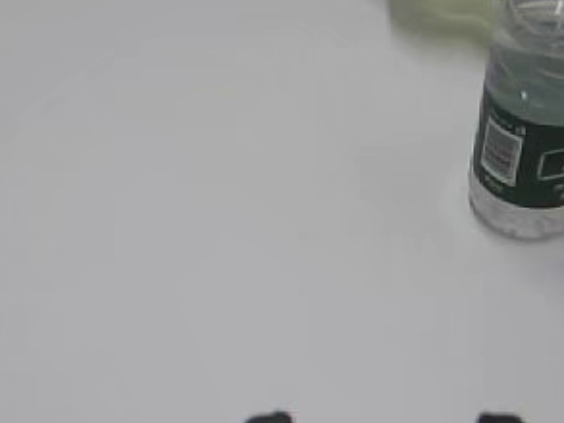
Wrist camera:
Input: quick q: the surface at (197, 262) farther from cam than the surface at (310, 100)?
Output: nope
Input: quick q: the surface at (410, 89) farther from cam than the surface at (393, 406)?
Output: yep
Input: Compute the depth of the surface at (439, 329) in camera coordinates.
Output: 417 millimeters
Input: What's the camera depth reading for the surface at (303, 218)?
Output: 466 millimeters
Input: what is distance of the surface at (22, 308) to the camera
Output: 437 millimeters
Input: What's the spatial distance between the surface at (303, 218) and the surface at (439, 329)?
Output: 92 millimeters
